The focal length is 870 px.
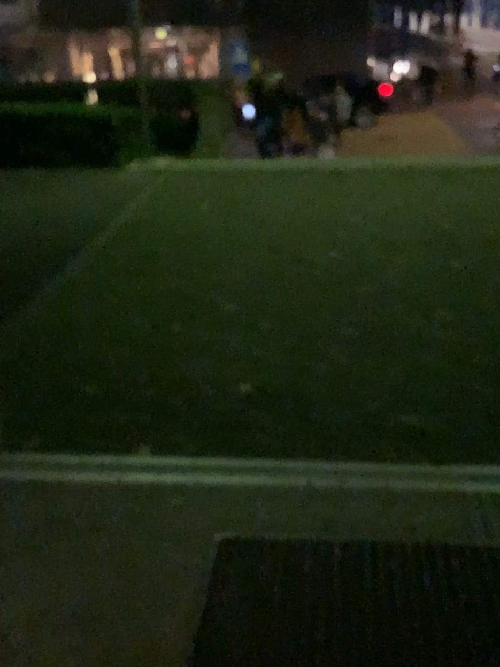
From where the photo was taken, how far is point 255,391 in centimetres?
453

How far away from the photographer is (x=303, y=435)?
160 inches

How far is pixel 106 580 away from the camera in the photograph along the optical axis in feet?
7.86

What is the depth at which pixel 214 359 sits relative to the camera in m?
4.93

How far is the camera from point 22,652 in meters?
2.12

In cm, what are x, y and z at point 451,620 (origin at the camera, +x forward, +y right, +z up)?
(215, 50, -71)

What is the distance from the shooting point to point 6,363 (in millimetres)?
4912

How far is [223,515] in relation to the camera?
2689 mm

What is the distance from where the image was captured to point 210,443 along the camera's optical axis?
3.98m

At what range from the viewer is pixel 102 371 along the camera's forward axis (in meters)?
4.78

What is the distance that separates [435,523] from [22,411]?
2.43 m

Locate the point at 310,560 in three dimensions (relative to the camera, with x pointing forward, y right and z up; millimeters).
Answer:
(2430, 171, -633)

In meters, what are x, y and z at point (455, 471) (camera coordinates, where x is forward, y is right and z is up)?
(2.92, 0.69, -0.46)
